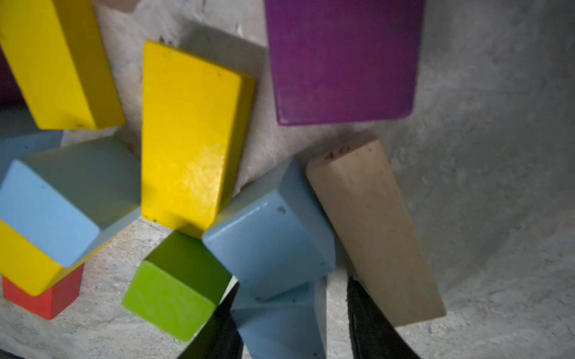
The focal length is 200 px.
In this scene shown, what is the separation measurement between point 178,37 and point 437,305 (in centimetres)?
13.1

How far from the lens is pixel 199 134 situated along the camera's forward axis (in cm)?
6.5

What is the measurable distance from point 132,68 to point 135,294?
3.07 inches

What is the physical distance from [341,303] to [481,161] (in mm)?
85

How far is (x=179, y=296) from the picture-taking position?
71 millimetres

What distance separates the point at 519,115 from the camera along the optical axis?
0.07 metres

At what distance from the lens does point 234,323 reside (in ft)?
0.24

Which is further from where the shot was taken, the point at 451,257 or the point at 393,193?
the point at 451,257

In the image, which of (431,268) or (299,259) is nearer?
(299,259)

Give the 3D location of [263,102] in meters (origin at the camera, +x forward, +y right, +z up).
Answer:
(0.073, -0.010, 0.025)

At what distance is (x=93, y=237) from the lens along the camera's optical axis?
66mm

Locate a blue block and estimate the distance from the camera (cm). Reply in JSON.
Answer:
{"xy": [279, 326], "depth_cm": 6.9}

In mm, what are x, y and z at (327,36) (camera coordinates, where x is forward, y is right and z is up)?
(39, 7, 25)

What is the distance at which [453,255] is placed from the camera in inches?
3.39

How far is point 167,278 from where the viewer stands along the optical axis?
69 mm

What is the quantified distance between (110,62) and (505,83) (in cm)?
13.4

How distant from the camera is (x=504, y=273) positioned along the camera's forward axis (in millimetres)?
86
